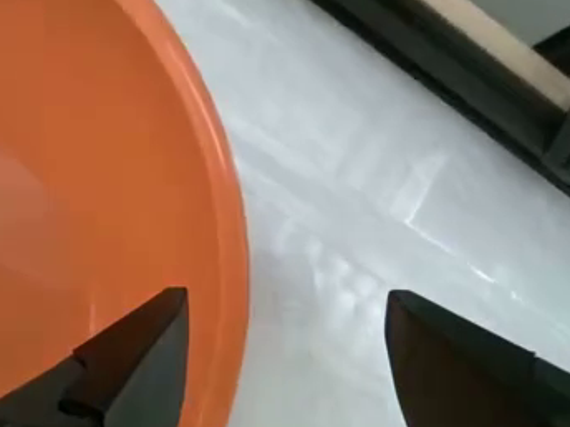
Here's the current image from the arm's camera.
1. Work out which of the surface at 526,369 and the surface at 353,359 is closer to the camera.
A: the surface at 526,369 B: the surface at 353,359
A
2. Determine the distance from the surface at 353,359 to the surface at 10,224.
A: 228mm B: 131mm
B
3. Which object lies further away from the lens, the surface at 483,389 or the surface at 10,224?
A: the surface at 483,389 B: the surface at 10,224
B
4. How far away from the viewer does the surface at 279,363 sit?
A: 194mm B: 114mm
A
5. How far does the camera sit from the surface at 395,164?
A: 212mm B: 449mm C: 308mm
A
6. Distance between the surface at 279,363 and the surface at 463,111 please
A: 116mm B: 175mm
A
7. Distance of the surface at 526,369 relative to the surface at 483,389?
7mm
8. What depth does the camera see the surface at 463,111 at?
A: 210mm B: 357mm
A
